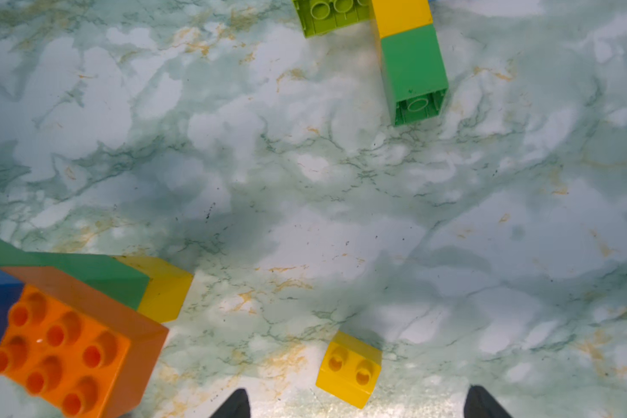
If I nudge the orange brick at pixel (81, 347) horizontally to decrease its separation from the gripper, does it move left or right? right
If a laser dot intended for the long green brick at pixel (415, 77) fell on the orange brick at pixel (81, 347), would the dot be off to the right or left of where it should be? left
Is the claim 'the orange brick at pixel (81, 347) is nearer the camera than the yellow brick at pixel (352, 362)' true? yes
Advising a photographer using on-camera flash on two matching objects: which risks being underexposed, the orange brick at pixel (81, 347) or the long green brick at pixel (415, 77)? the long green brick
